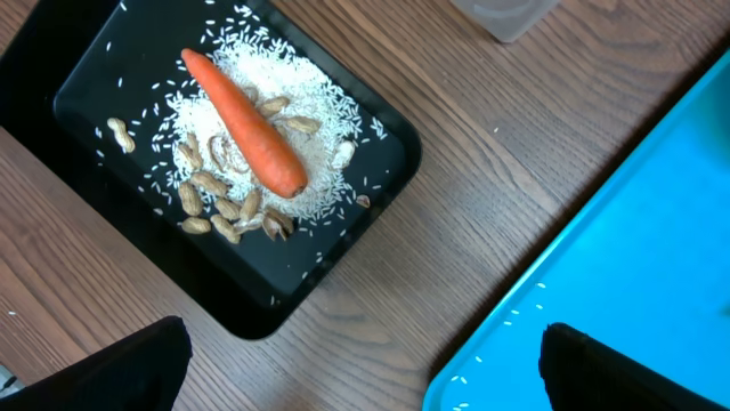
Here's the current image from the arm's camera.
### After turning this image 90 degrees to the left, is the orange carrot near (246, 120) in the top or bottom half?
bottom

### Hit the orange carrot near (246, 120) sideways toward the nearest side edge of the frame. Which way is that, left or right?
left

